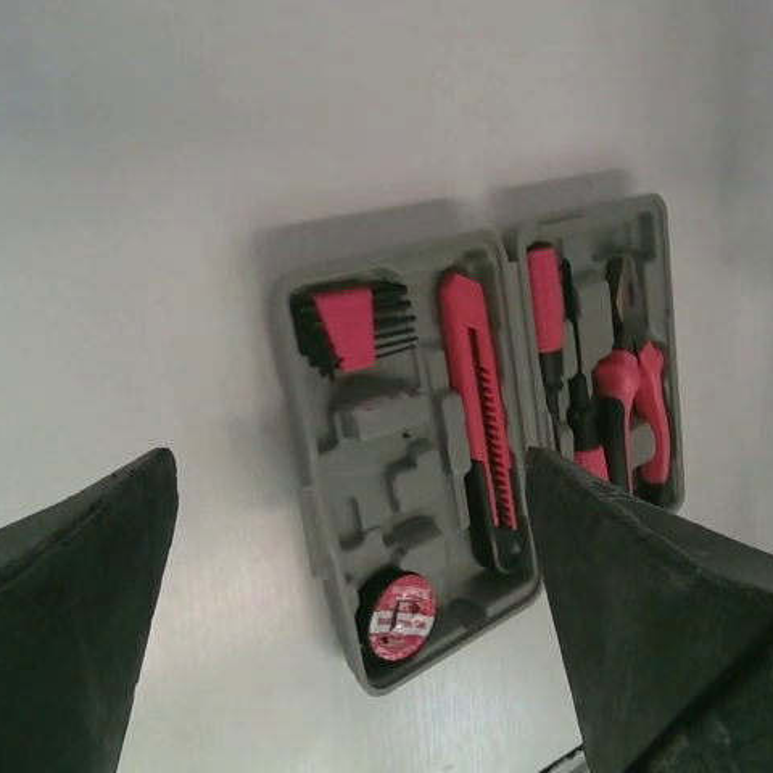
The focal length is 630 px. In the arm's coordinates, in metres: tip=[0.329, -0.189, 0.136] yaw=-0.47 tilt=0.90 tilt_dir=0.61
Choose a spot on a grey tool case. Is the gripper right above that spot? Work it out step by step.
Grey tool case: at (384, 466)
Where the gripper would land: (196, 406)
Offset right in the picture ≈ 0.083 m
Offset up in the picture ≈ -0.034 m
Picture right, in the arm's axes = (cos(yaw), sin(yaw)) = (cos(-0.47), sin(-0.47)) = (0.892, -0.453)
Picture up, in the arm's axes = (-sin(yaw), cos(yaw)) = (0.453, 0.892)
Move = offset right × picture right + offset up × picture up = 0.083 × (0.892, -0.453) + (-0.034) × (0.453, 0.892) = (0.059, -0.068) m
Target = tip + move = (0.329, -0.189) + (0.059, -0.068) = (0.388, -0.257) m
Distance to move = √(0.059² + (-0.068)²) = 0.090 m
Lined up (within 0.02 m)? 0.090 ≥ 0.02, so no
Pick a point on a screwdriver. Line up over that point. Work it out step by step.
Screwdriver: at (541, 256)
Where the gripper would land: (196, 406)
Offset right in the picture ≈ 0.168 m
Offset up in the picture ≈ 0.064 m
Picture right, in the arm's axes = (cos(yaw), sin(yaw)) = (cos(-0.47), sin(-0.47)) = (0.892, -0.453)
Picture up, in the arm's axes = (-sin(yaw), cos(yaw)) = (0.453, 0.892)
Move = offset right × picture right + offset up × picture up = 0.168 × (0.892, -0.453) + 0.064 × (0.453, 0.892) = (0.179, -0.019) m
Target = tip + move = (0.329, -0.189) + (0.179, -0.019) = (0.508, -0.208) m
Distance to move = √(0.179² + (-0.019)²) = 0.180 m
Lined up to begin with (within 0.02 m)? 0.180 ≥ 0.02, so no
